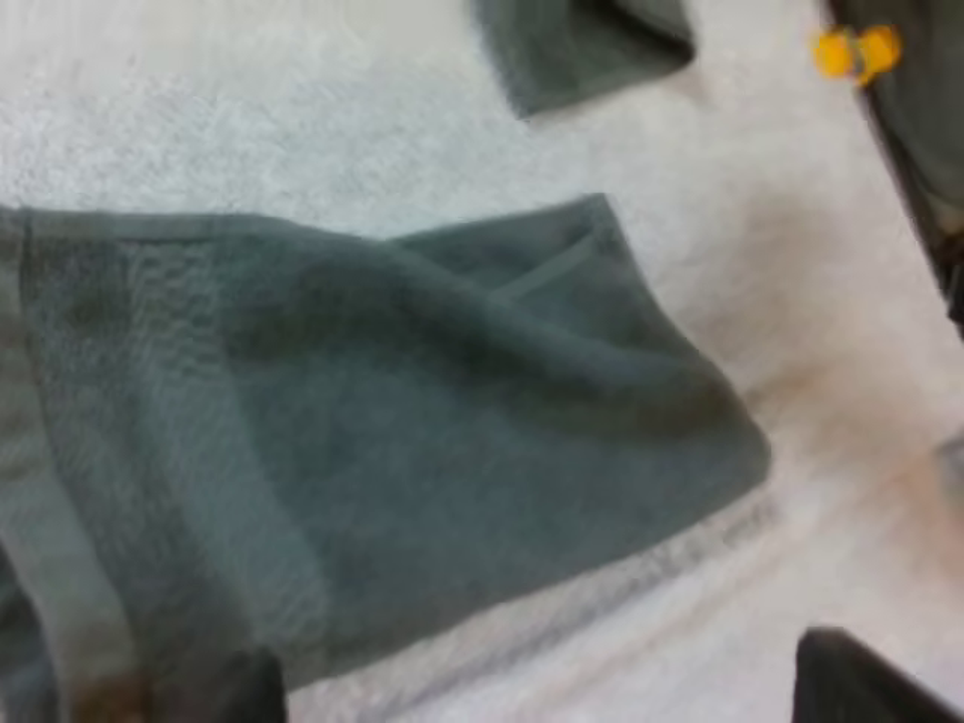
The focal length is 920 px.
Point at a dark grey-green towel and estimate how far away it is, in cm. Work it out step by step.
Pixel: (298, 443)
Opposite edges: (376, 243), (386, 654)
Size in the image = √((386 - 376)² + (654 - 243)²) = 411 px
True size ≈ 14.8 cm
Depth = focal length · true size / size in the image = 920 · 14.8 / 411 = 33.1 cm
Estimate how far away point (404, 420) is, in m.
0.333
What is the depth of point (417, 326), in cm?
34.7
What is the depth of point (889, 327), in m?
0.564
